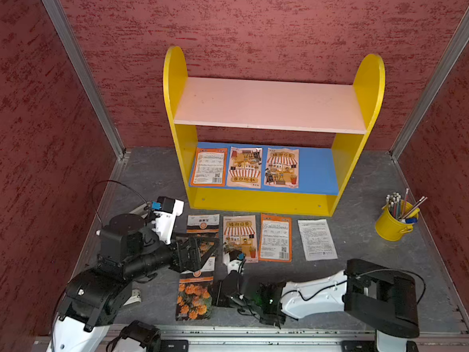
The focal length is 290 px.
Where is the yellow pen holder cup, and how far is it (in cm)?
(391, 229), 91.1 cm
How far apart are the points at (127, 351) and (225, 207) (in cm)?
53.2
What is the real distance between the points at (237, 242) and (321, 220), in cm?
31.3
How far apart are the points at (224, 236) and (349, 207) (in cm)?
47.0
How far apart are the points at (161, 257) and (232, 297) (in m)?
0.202
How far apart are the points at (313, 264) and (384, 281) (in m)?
0.443
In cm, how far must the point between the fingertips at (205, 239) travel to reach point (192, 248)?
8.4
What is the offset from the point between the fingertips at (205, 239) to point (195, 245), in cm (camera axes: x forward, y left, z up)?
-10.0, 0.5, 1.1
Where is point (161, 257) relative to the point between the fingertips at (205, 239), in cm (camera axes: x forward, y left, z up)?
-10.4, 7.0, -1.2
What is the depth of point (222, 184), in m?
0.939
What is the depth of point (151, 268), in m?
0.535
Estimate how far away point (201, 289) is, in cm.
83.7
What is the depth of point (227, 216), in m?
1.027
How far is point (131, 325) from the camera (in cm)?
67.8
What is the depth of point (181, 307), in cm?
82.5
